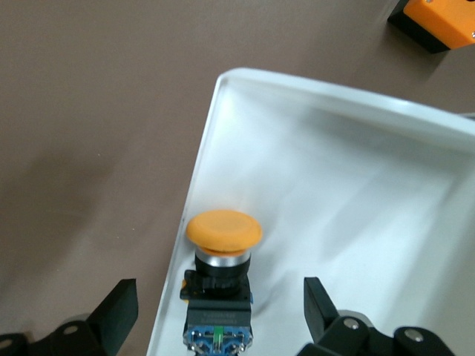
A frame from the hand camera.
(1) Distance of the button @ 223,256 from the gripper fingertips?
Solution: 46 mm.
